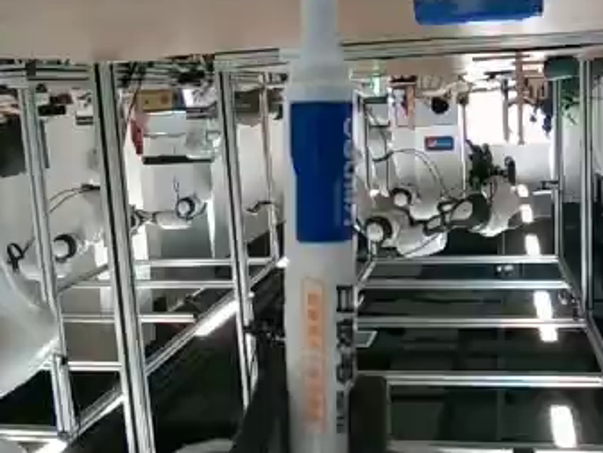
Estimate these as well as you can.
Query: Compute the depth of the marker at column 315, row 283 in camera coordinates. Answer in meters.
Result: Approx. 0.133 m
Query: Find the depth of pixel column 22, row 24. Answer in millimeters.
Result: Approx. 712 mm
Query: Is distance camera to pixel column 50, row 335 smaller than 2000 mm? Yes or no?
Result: Yes
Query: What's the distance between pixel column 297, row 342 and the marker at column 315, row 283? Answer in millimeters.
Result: Approx. 13 mm
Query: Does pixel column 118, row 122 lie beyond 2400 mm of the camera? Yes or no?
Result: No
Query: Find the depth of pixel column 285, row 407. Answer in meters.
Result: Approx. 0.141 m
